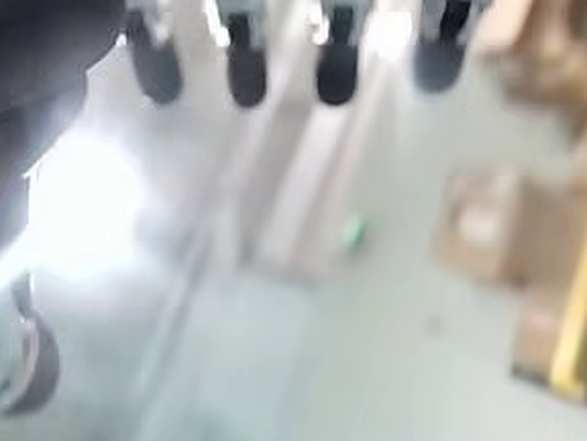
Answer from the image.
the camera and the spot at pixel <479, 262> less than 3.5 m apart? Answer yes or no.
Yes.
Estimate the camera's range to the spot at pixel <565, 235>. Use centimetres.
Roughly 159.9 cm from the viewpoint.
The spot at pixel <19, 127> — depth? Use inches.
Looks like 3.5 in.
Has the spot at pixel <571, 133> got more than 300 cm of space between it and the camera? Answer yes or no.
No.
